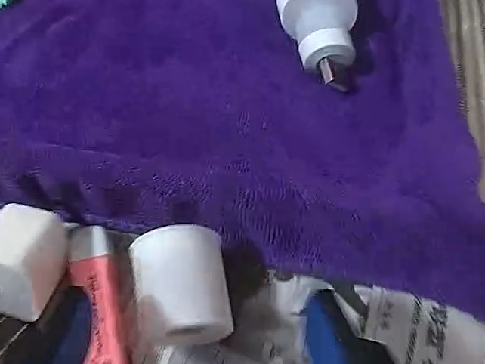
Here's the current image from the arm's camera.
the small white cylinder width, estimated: 2.7 cm.
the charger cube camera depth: 13.4 cm.
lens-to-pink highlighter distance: 13.8 cm.
